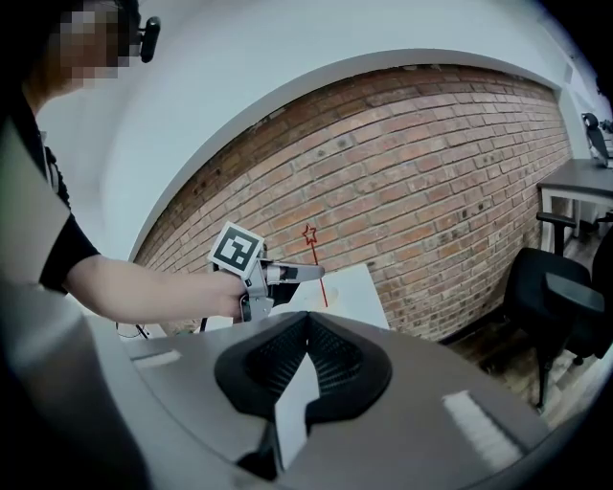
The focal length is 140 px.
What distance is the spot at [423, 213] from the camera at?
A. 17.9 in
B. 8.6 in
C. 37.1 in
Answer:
A. 17.9 in
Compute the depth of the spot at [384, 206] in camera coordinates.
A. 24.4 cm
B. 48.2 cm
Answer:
B. 48.2 cm
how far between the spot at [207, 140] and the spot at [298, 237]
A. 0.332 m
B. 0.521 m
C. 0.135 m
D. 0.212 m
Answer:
B. 0.521 m
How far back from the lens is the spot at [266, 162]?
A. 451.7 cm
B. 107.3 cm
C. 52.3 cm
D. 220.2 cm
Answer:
C. 52.3 cm
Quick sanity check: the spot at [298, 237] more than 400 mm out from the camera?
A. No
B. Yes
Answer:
B. Yes
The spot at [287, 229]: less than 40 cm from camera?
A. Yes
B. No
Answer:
B. No
